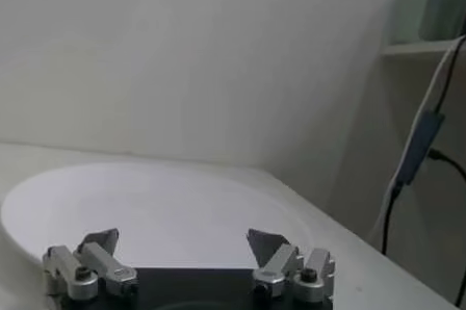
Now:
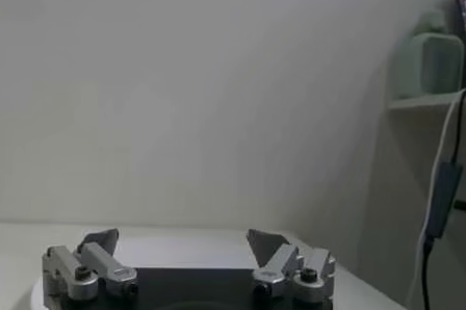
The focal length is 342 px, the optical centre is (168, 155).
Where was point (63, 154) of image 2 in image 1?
[42, 73]
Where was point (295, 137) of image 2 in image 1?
[285, 76]
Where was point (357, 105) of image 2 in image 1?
[351, 47]
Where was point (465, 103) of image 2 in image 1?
[460, 51]
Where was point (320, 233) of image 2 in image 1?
[296, 174]
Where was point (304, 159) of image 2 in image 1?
[290, 99]
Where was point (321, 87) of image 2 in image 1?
[318, 24]
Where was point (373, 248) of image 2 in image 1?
[344, 191]
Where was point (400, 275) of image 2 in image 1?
[365, 218]
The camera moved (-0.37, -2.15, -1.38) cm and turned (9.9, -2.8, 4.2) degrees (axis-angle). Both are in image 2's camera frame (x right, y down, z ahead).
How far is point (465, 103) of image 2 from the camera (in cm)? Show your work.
Same point in image 1: (460, 51)
Lens distortion: small
With the camera's turn undone = (460, 51) rotated by (-9.9, 2.8, -4.2) degrees = (470, 88)
Shift in y = 88 − 103 = -15 px
Pixels from centre = 88 − 155 = -67 px
Depth = (focal length × move down − pixels from centre × move ahead) ÷ shift = (342 × (-2.15) − (-67) × (-1.38)) ÷ (-15) = (-735.3 − 92.46) ÷ (-15) = -827.76 ÷ (-15) = 55.2 cm
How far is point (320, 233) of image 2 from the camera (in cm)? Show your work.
Same point in image 1: (296, 174)
Lens distortion: small
With the camera's turn undone = (296, 174) rotated by (-9.9, 2.8, -4.2) degrees = (322, 225)
Shift in y = 225 − 233 = -8 px, too small to triangulate
Estimated depth ≈ 71.7 cm
